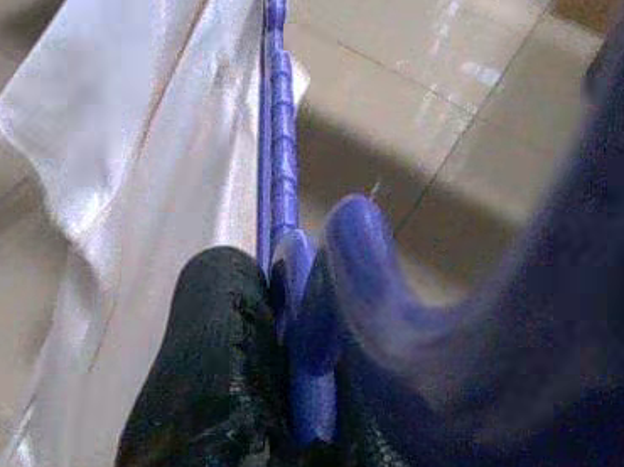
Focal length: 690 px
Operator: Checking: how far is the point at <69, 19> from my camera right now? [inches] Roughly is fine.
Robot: ~10 in
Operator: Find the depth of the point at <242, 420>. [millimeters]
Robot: ~62 mm
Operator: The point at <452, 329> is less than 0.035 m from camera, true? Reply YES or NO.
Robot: NO
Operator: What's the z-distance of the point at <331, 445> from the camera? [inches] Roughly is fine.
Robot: ~3 in
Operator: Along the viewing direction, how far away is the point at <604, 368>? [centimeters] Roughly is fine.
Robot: ~5 cm
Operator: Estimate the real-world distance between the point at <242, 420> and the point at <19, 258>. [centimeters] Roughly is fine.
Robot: ~98 cm
